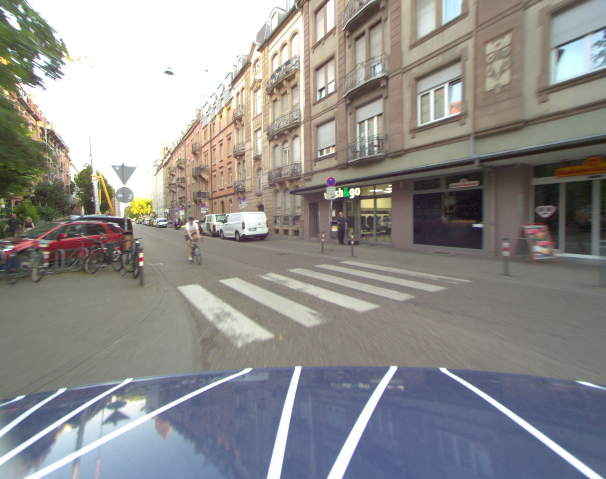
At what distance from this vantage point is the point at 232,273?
8918mm

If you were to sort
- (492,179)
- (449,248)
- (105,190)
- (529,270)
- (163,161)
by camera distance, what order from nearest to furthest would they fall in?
(529,270)
(492,179)
(449,248)
(105,190)
(163,161)

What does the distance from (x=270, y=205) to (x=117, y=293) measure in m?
16.9

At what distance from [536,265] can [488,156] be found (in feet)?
12.2

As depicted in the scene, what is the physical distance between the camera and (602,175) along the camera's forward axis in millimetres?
7486

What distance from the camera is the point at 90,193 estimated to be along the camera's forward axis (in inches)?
2178

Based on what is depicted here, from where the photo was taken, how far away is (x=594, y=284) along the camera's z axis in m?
6.22

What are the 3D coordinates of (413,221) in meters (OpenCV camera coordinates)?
(4.57, -0.75, 11.77)

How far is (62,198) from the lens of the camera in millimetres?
32458

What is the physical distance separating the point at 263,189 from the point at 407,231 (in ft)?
50.4

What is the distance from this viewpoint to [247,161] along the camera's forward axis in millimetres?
26155

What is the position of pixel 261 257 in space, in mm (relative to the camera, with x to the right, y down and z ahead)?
(-1751, 757, 11844)

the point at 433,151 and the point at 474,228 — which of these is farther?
the point at 433,151

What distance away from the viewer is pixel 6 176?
27.1 ft

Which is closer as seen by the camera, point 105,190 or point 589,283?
point 589,283

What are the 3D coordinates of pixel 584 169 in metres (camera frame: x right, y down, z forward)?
(7.67, -1.91, 7.73)

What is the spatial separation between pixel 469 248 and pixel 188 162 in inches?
1877

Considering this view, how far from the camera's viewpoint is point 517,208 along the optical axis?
8.72m

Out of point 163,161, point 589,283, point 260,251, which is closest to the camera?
point 589,283

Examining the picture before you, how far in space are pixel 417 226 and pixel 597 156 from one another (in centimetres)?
547

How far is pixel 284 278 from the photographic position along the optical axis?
795 cm

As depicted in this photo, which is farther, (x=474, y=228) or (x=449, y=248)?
(x=449, y=248)

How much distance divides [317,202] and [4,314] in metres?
14.2
